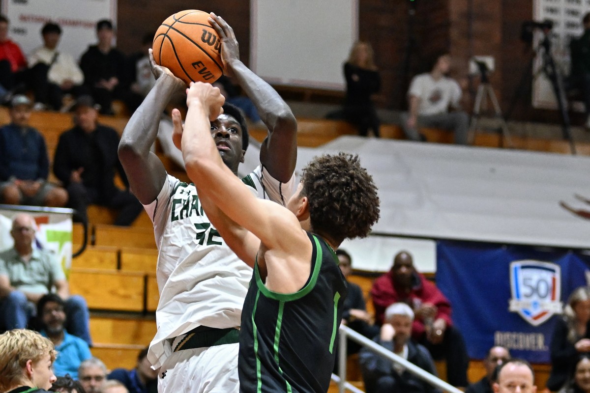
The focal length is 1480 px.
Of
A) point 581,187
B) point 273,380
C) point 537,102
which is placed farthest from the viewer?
point 537,102

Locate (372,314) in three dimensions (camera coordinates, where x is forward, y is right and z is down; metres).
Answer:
(13.21, 0.70, 1.05)

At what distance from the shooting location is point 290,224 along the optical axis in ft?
13.9

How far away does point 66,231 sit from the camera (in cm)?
1199

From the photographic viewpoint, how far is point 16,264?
11.4 metres

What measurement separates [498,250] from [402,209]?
1614 millimetres

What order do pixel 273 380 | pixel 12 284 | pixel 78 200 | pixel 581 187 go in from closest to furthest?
pixel 273 380 → pixel 12 284 → pixel 78 200 → pixel 581 187

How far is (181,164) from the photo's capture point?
51.4 ft

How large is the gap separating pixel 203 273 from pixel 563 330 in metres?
7.41

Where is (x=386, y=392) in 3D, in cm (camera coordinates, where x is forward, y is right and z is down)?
(1048, 65, 139)

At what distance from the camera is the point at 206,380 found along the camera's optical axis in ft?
17.4

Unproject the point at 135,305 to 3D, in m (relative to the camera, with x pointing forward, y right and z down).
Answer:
(12.89, -1.39, 0.96)

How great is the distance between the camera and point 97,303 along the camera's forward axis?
42.1 ft

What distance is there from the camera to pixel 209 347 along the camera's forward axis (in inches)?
212

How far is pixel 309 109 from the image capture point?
768 inches

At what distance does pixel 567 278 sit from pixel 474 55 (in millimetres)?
6102

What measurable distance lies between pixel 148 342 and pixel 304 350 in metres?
8.30

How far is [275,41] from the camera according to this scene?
19.6 m

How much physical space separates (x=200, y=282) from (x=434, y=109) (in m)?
13.4

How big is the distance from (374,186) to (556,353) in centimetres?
794

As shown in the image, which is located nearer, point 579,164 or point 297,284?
point 297,284

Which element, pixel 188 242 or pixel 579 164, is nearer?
pixel 188 242

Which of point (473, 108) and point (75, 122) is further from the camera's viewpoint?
point (473, 108)
